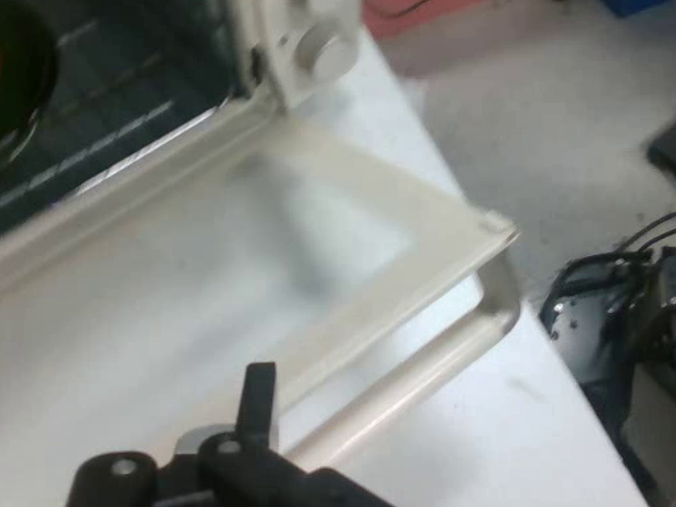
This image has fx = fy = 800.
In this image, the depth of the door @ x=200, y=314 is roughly 541 mm.
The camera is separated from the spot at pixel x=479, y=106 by 1304 mm.
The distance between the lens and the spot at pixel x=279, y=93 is 555 mm.
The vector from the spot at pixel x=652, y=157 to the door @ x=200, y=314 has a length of 927 mm.
